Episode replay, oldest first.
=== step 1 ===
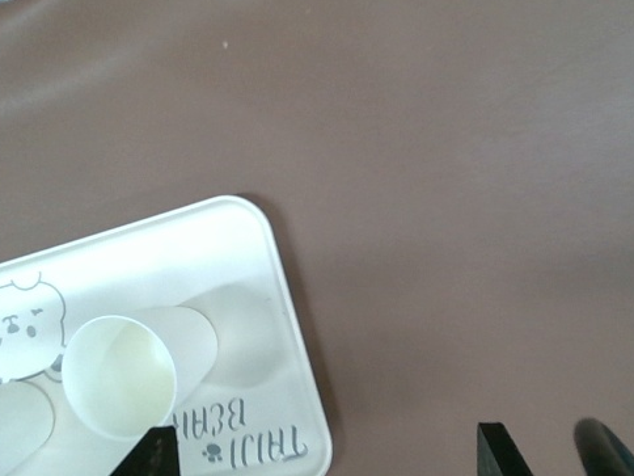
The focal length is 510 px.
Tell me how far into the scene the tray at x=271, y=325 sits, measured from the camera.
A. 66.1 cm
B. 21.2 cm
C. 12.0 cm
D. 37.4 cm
D.
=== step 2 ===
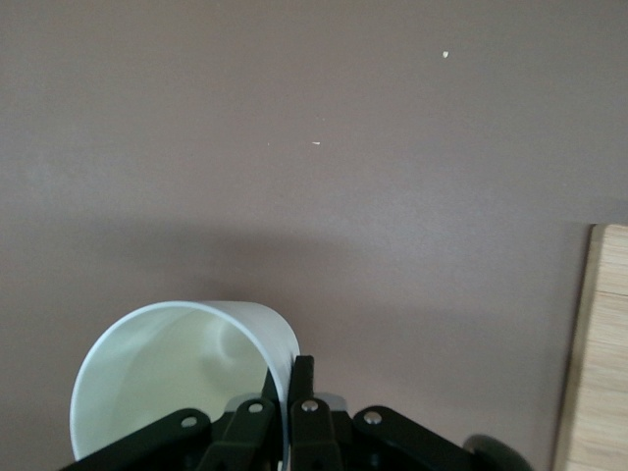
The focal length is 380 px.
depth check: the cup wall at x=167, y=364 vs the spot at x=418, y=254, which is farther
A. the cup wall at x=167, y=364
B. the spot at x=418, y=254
B.
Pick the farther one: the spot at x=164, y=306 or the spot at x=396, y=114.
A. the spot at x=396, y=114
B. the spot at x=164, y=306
A.
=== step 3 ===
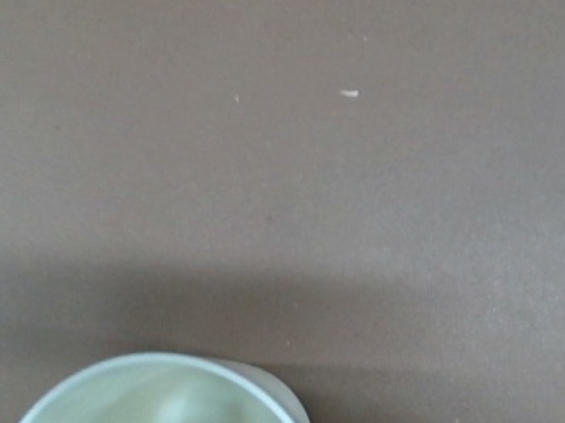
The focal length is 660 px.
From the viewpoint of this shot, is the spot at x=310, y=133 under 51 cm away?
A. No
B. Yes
B.
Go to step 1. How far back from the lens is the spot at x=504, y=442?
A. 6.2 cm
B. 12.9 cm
B.
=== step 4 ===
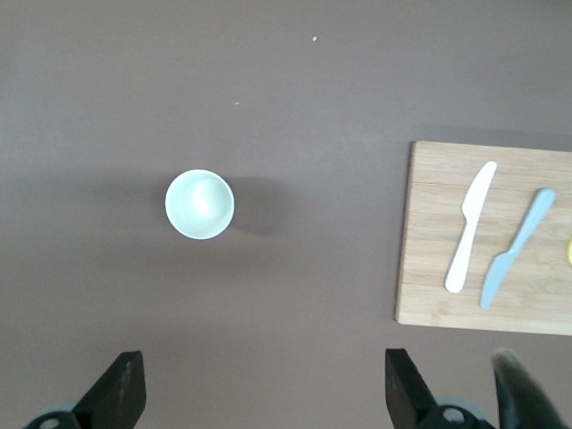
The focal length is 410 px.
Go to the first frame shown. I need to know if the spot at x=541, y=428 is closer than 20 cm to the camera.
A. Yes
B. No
B.
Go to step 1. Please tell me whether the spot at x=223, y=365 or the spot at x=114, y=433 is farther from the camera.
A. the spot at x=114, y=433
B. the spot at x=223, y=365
B.
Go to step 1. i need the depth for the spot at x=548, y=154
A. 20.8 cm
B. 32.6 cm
B.
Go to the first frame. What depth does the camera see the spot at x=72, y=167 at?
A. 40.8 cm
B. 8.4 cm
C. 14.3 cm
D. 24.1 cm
A.
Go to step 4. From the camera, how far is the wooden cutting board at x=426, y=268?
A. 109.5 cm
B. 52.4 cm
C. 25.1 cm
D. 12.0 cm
B.
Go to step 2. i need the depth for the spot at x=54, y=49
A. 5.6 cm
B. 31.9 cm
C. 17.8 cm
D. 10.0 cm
B.
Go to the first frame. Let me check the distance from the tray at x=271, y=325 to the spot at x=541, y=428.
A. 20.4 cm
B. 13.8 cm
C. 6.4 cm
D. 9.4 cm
A.
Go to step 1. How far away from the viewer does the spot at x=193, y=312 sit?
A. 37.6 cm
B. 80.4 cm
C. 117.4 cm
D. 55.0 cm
A.
